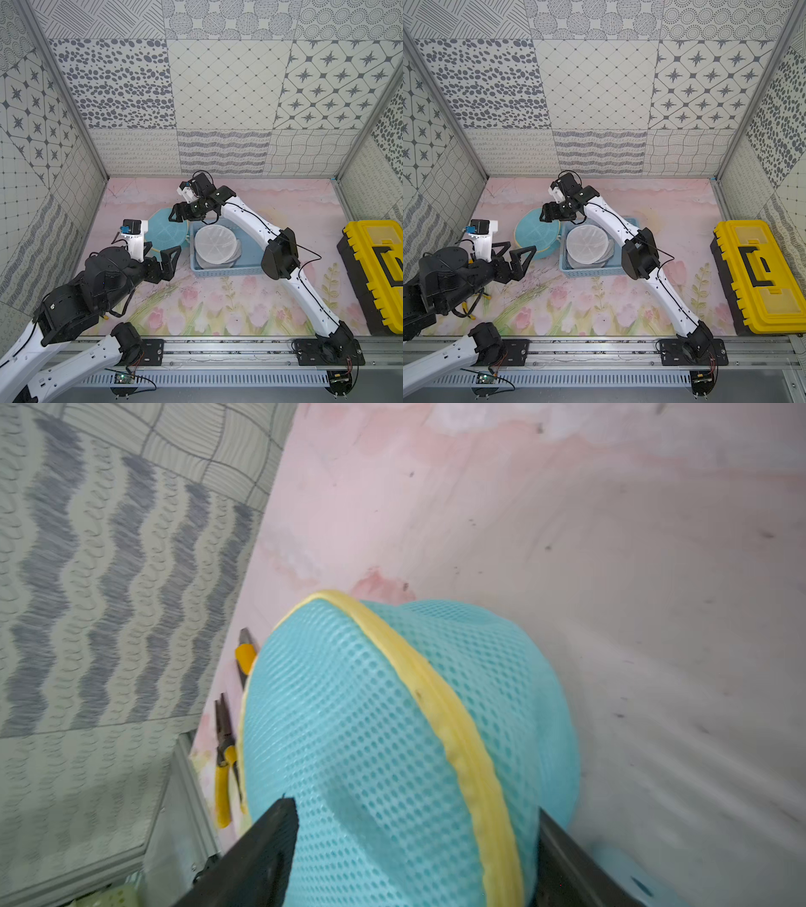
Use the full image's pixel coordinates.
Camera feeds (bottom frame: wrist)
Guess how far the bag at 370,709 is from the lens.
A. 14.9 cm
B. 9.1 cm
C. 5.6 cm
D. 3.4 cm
B
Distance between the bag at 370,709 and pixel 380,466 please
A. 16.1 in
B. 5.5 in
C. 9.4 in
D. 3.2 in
C
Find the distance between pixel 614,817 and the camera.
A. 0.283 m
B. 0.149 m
B
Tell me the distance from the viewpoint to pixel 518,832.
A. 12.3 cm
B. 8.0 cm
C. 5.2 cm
B
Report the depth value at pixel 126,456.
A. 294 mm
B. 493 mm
A
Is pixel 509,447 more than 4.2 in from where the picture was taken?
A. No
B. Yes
B
